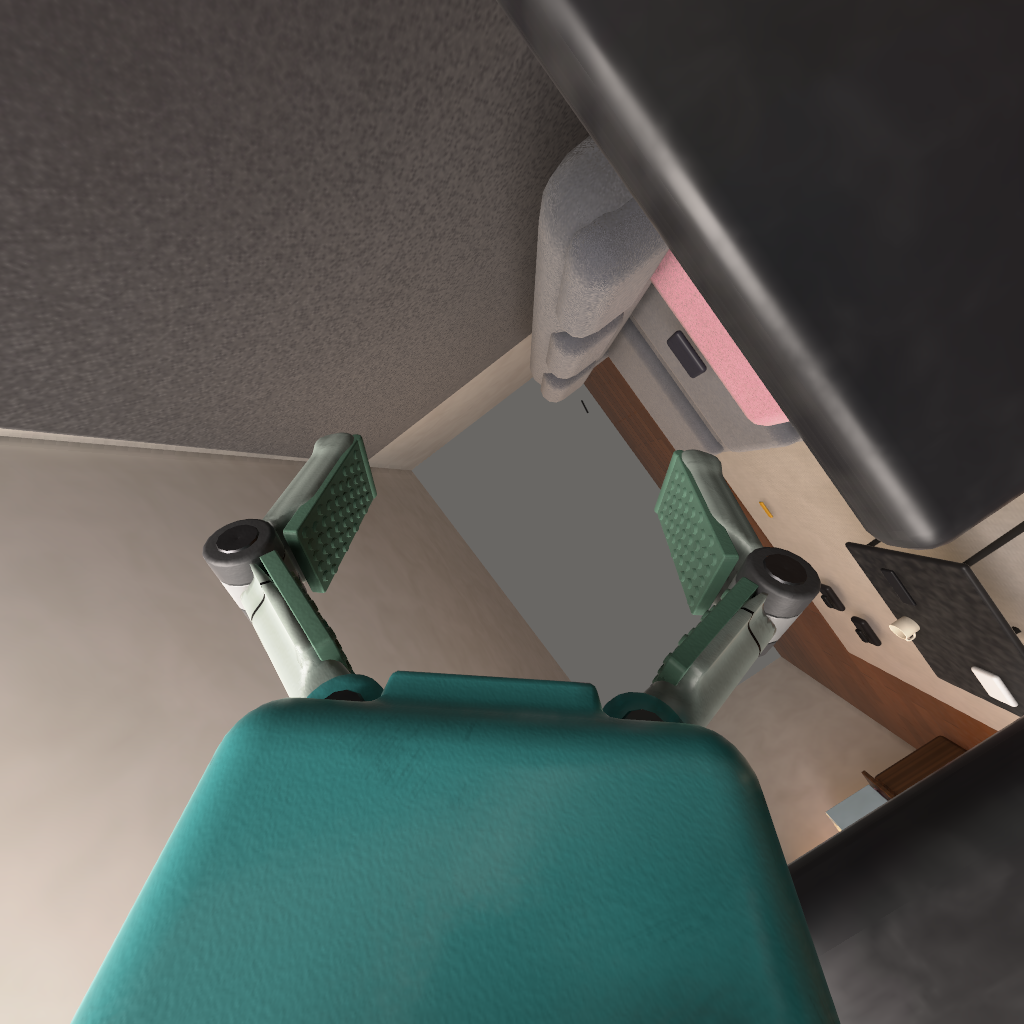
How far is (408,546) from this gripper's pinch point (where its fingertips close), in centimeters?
421.4

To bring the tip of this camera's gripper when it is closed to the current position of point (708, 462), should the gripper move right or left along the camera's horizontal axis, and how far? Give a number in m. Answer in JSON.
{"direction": "right", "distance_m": 0.056}

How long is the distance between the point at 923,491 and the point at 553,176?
4.740 ft

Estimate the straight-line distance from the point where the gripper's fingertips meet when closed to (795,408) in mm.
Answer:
108

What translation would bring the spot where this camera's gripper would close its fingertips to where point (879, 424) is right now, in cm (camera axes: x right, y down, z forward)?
(12.2, -1.6, 0.2)

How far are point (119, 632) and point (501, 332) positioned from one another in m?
2.999

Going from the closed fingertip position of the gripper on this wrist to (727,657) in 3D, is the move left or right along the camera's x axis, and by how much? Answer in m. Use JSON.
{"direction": "right", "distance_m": 0.041}

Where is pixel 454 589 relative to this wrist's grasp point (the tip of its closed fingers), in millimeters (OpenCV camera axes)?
(-645, 881, 4457)

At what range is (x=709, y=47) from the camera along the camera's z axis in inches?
5.11

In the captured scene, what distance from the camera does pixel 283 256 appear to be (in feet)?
4.474

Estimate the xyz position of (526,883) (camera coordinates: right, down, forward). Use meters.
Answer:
(0.001, 0.038, 0.041)

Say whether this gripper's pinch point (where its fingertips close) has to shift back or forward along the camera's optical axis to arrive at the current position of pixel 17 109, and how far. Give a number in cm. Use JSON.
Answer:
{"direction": "forward", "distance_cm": 59.7}

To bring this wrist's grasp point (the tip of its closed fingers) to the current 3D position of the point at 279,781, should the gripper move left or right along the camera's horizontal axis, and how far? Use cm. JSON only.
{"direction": "left", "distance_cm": 2.8}

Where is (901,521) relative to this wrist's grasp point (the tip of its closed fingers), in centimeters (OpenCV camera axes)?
(13.7, 1.7, 0.9)

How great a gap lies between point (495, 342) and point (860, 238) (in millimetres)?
3616

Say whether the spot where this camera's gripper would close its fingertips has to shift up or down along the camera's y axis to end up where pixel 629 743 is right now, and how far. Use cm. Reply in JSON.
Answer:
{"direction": "down", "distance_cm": 4.3}

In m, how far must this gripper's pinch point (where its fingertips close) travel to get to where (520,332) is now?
3.889

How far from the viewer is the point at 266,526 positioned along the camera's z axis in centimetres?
9.6

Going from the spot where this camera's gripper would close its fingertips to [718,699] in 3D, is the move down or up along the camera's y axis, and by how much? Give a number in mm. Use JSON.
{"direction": "down", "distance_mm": 49}

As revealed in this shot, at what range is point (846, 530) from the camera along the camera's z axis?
116.12 inches
